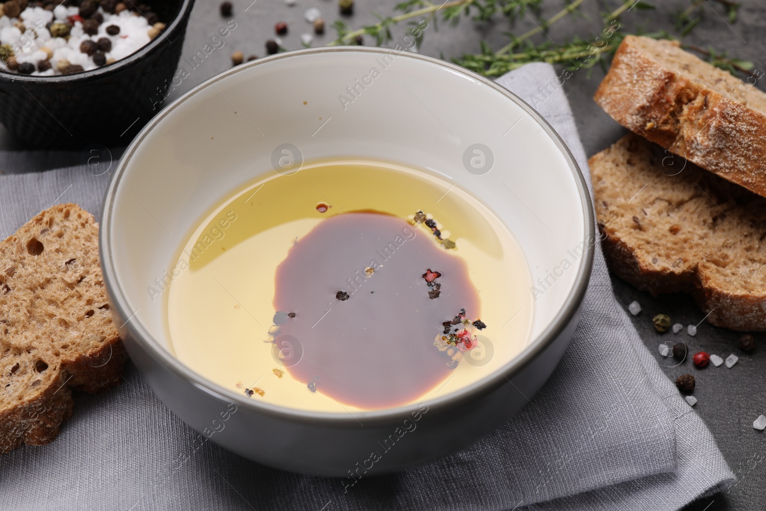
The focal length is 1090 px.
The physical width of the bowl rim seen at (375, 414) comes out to twelve centimetres.
